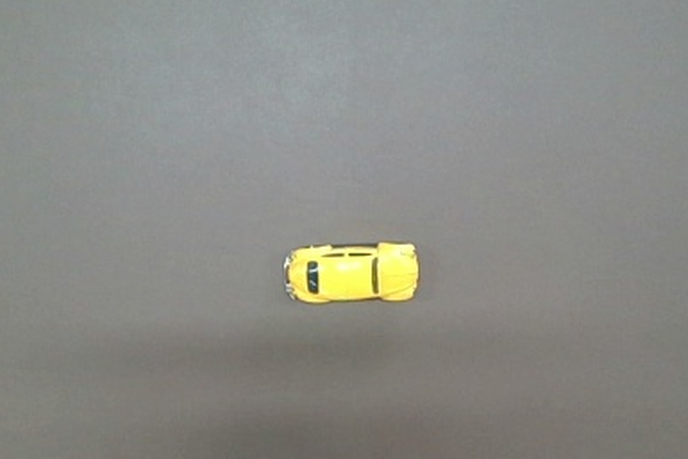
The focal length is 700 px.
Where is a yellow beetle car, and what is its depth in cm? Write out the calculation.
Pixel: (369, 270)
Edges: (284, 273), (417, 270)
Apparent span = √((417 − 284)² + (273 − 270)²) = 133 px
Real span ≈ 10.7 cm
Depth = focal length × real span ÷ apparent span = 700 × 10.7 ÷ 133 = 56.3 cm
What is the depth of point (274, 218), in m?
0.572
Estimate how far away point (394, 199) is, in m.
0.572
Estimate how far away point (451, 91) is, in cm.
55.6
